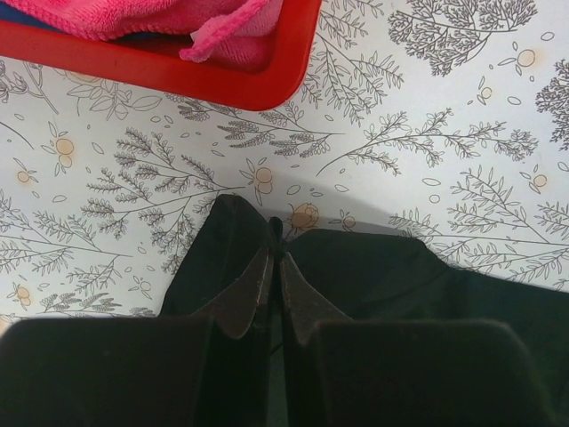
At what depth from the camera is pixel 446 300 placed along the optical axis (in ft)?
0.77

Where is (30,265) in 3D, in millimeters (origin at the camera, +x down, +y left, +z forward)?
(38, 193, 269)

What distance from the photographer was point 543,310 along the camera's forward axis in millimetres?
232

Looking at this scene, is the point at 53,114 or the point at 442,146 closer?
the point at 442,146

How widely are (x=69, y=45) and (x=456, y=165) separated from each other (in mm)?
211

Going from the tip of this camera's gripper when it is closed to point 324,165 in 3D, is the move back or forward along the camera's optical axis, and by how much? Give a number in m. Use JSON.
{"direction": "forward", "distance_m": 0.072}

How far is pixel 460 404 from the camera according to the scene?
29mm

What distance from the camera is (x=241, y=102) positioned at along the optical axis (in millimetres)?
139

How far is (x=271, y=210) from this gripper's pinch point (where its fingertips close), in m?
0.09

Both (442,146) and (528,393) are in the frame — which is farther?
(442,146)

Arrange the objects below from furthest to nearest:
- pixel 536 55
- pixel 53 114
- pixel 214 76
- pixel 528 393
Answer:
pixel 53 114 > pixel 536 55 > pixel 214 76 > pixel 528 393

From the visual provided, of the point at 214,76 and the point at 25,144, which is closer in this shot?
the point at 214,76

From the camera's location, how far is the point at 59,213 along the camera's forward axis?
253 mm

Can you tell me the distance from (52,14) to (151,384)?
183 millimetres

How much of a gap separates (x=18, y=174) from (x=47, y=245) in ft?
0.18

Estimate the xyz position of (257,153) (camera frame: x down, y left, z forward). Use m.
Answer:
(-0.041, 0.013, 0.224)

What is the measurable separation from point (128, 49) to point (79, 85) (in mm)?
111

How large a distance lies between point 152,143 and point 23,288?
168 millimetres

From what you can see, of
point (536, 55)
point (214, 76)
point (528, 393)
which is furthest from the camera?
point (536, 55)

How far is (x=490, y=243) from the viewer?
0.23 m

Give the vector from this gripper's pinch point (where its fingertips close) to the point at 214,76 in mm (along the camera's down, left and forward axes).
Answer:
(-73, 23, -13)

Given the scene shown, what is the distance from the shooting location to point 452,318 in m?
0.24

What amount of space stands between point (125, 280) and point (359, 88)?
21.4 centimetres

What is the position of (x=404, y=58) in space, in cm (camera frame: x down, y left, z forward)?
(-9.1, -7.3, 19.8)

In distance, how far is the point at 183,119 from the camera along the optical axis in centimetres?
22.3

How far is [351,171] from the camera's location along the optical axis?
22.1 cm

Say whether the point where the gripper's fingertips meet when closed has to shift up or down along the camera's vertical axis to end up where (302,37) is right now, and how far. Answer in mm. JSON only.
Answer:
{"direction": "up", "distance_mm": 85}
